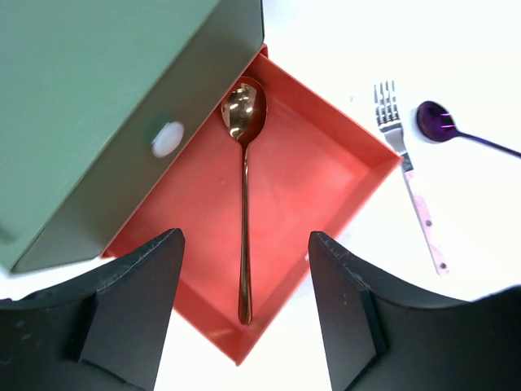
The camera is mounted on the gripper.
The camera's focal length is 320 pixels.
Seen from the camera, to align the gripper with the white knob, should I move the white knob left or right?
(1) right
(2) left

(1)

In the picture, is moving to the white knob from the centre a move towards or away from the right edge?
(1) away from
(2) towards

(1)

